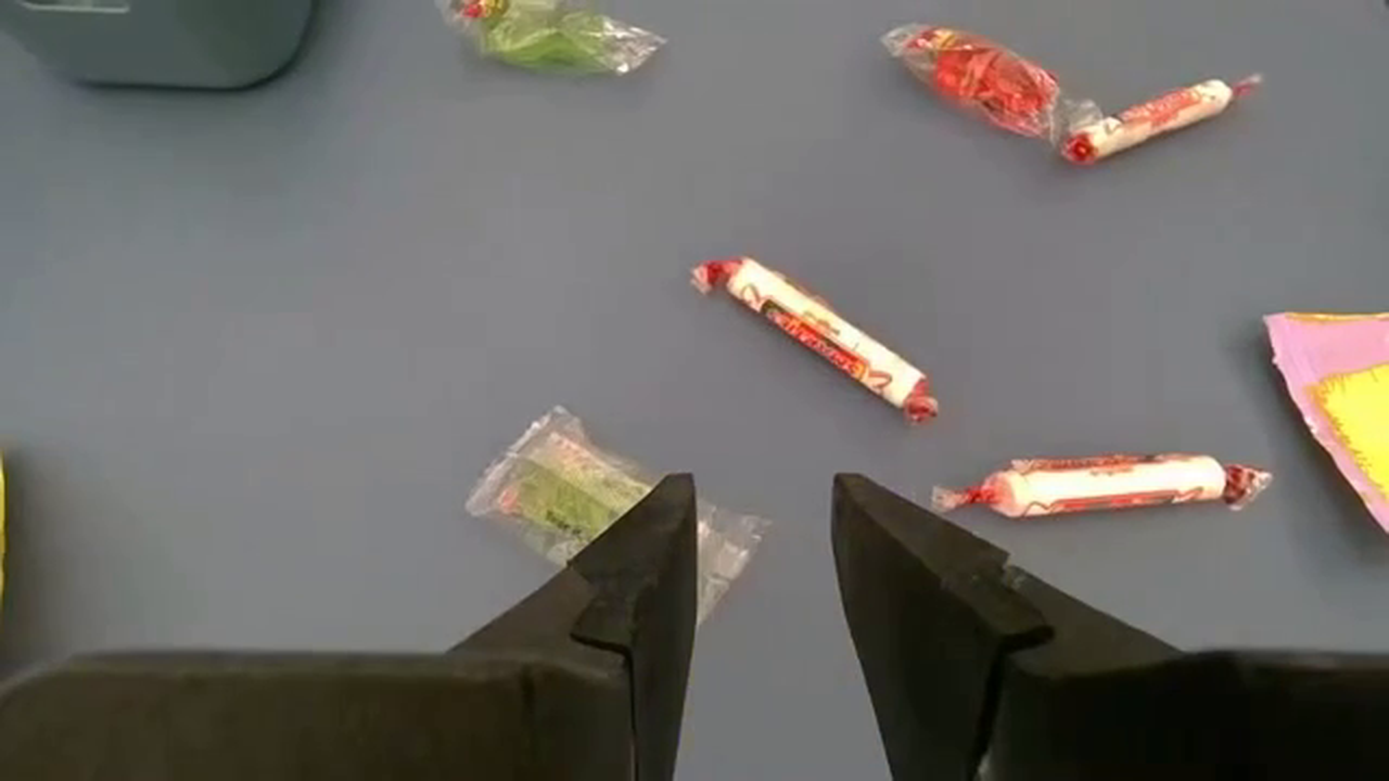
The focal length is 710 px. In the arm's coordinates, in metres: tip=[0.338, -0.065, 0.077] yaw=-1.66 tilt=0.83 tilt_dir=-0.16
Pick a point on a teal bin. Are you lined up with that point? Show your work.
Teal bin: pixel (213, 44)
Going straight down, the gripper lands at: (719, 614)
Error right in the picture ≈ -0.162 m
Error up in the picture ≈ 0.170 m
Picture right, in the arm's axes = (cos(yaw), sin(yaw)) = (cos(-1.66), sin(-1.66)) = (-0.089, -0.996)
Picture up, in the arm's axes = (-sin(yaw), cos(yaw)) = (0.996, -0.089)
Move = error right × picture right + error up × picture up = -0.162 × (-0.089, -0.996) + 0.170 × (0.996, -0.089) = (0.184, 0.146) m
Target = tip + move = (0.338, -0.065) + (0.184, 0.146) = (0.522, 0.081) m
Distance to move = √(0.184² + 0.146²) = 0.235 m
Lined up (within 0.02 m)? 0.235 ≥ 0.02, so no
